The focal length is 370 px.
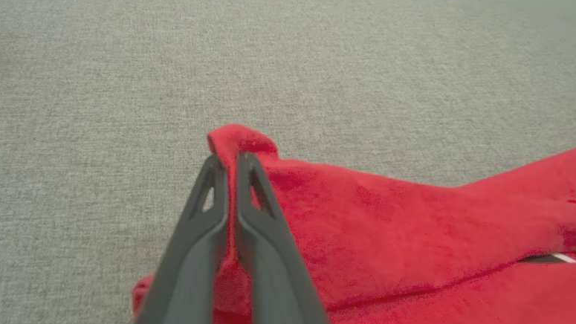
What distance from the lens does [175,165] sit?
0.540 ft

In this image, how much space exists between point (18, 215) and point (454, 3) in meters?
0.371

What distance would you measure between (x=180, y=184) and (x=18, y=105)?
0.323ft

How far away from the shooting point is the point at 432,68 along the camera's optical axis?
26.3cm

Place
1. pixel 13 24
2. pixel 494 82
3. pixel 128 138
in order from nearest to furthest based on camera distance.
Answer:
pixel 128 138
pixel 13 24
pixel 494 82

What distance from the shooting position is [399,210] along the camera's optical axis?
0.543 feet

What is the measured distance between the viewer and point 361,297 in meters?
0.143

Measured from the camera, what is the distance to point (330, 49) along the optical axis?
25.6cm

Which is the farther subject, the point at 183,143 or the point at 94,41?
the point at 94,41

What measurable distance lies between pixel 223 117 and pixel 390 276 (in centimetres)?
10.8

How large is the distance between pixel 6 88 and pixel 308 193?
169mm

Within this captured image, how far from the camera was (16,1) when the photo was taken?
229mm

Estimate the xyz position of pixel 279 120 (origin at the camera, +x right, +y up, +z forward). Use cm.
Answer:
(-0.5, 2.3, 19.9)

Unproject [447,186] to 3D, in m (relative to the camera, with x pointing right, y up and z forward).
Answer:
(0.077, -0.012, 0.194)

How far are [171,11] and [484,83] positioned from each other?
0.223m

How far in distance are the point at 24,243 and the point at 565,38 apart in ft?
1.419

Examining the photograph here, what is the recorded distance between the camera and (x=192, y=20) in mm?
251

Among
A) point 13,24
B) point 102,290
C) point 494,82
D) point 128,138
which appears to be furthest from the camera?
point 494,82

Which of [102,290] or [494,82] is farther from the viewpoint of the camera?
[494,82]

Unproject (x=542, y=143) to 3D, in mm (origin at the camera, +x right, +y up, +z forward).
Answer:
(144, 11, 233)

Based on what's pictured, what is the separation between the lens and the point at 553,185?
0.662 feet

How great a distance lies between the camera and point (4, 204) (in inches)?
5.21

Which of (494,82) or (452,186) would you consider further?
(494,82)
